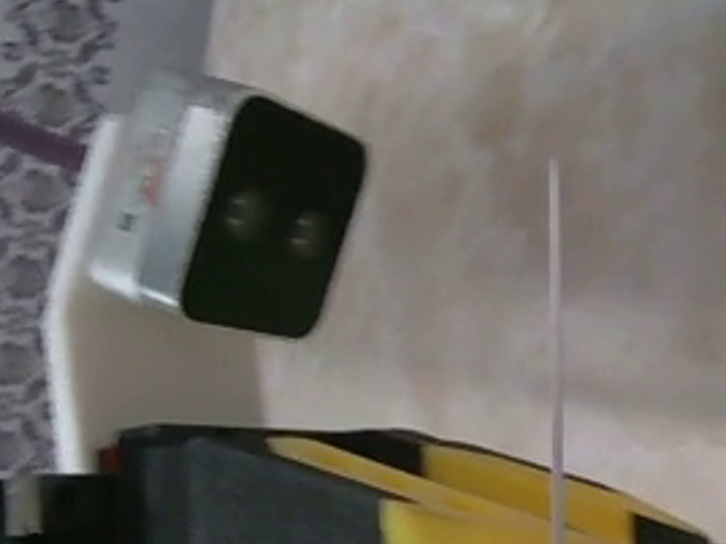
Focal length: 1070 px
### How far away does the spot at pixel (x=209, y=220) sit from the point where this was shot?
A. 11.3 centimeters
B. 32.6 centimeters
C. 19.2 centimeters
C

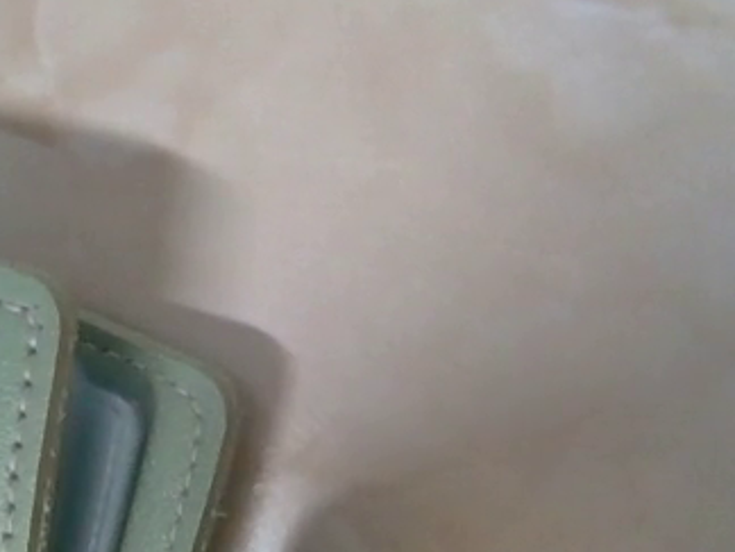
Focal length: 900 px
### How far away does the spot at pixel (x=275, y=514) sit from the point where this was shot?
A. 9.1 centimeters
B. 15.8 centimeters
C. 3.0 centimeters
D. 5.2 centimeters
A

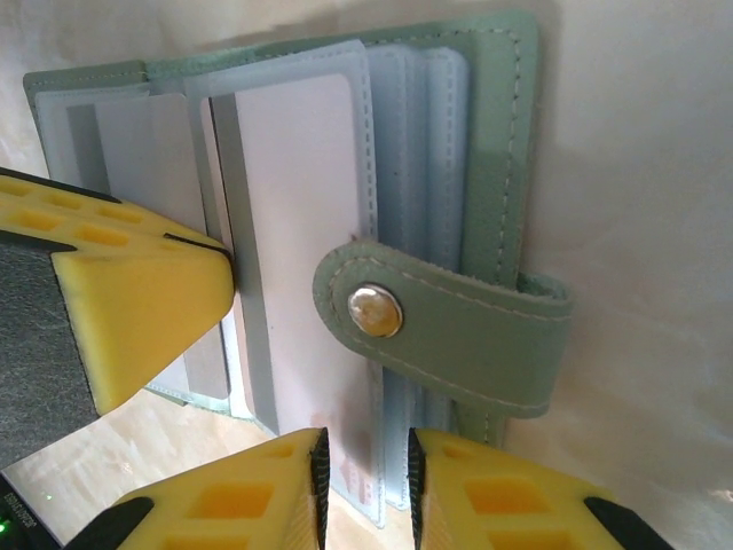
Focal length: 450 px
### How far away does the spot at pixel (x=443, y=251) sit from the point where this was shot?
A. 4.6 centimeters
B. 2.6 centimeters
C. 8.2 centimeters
C

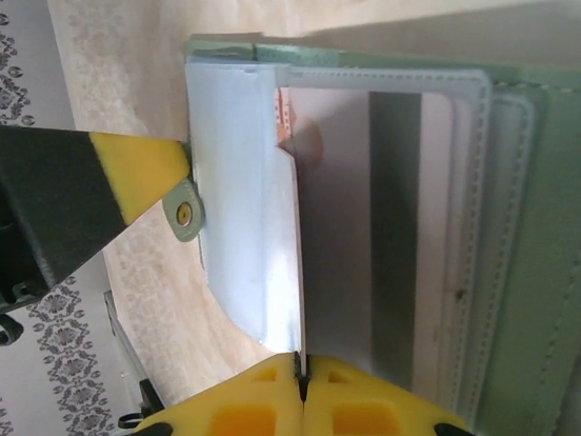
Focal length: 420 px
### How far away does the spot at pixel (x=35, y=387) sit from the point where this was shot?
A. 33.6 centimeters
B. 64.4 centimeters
B

